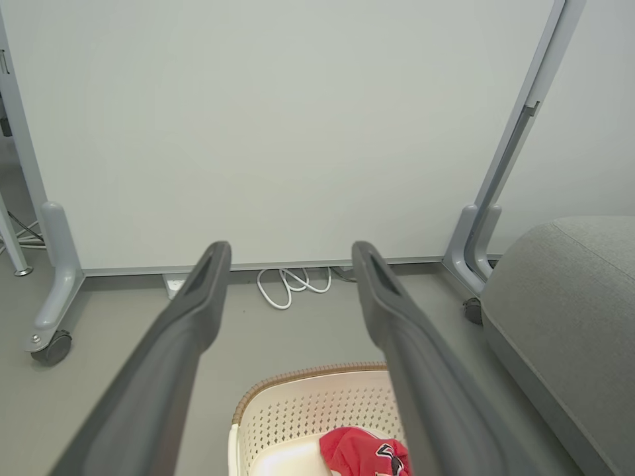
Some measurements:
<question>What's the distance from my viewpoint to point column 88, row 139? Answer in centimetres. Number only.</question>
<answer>54.0</answer>
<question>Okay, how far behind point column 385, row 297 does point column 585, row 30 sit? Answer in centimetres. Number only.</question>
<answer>56.5</answer>
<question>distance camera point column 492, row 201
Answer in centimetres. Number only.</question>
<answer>85.3</answer>
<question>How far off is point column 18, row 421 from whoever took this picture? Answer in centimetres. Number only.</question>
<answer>48.0</answer>
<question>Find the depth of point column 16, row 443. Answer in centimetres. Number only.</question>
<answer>45.3</answer>
